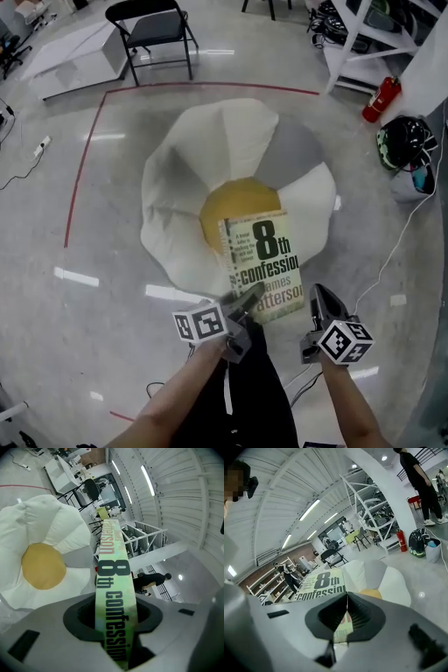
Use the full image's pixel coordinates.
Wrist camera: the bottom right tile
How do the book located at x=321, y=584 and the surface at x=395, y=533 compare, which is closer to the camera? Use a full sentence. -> Between the book located at x=321, y=584 and the surface at x=395, y=533, the lens is nearest to the book located at x=321, y=584.
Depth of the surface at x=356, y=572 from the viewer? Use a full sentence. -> The surface at x=356, y=572 is at a depth of 76.8cm.
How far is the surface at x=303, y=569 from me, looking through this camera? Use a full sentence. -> The depth of the surface at x=303, y=569 is 514.7cm.
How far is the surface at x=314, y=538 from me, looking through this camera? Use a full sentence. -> Seen from the camera, the surface at x=314, y=538 lies at a depth of 542.4cm.
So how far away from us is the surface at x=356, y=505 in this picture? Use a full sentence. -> The estimated depth of the surface at x=356, y=505 from the camera is 170.7cm.
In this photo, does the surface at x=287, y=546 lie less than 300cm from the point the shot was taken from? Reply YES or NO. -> NO
